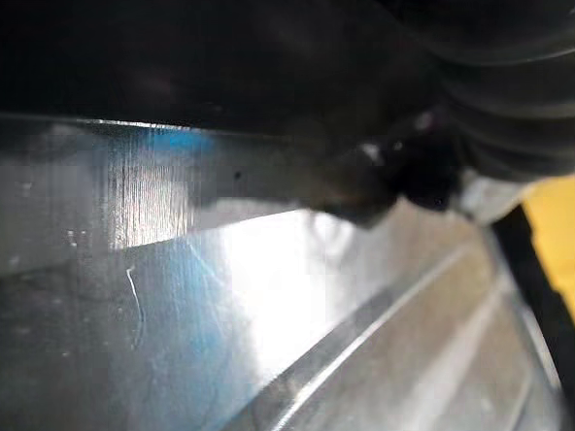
Range to the point at (x=21, y=179)? (in m)
0.056 m
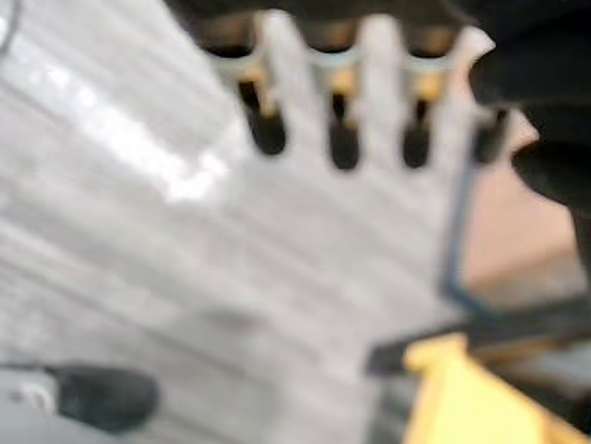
Range to the point at (x=422, y=290)? (in m)
0.754 m
